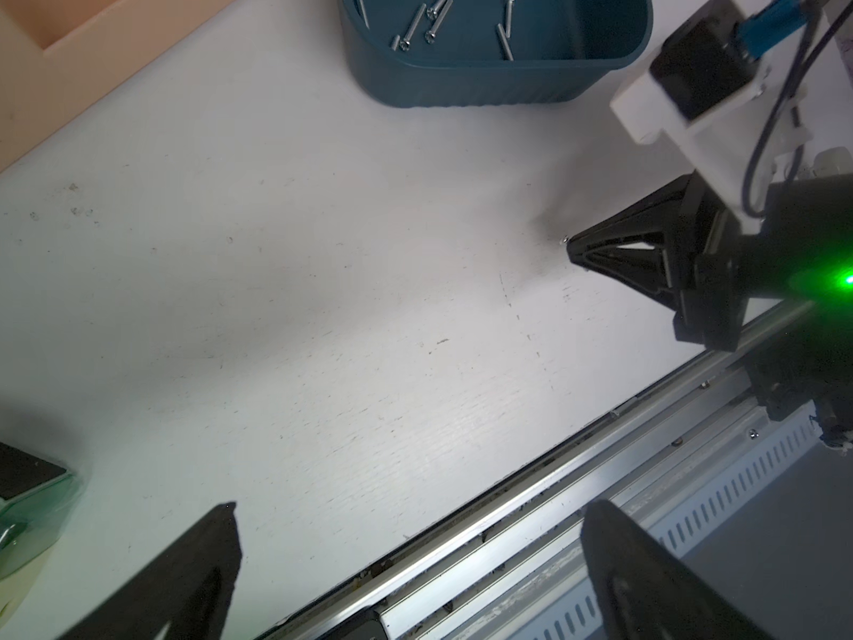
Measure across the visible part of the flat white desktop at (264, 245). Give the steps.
Real size ≈ 36.9 cm
Opposite edges: (169, 51), (408, 536)
Size in pixels = sqrt((408 - 169)^2 + (536 - 51)^2) = 541 px
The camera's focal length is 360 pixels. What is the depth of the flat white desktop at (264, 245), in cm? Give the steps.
Depth = focal length * real size / size in pixels = 360 * 36.9 / 541 = 24.6 cm
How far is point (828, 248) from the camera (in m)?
0.164
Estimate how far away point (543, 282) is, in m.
0.314
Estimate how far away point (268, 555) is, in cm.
24.6
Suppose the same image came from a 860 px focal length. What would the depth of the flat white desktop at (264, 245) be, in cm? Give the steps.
Depth = focal length * real size / size in pixels = 860 * 36.9 / 541 = 58.7 cm
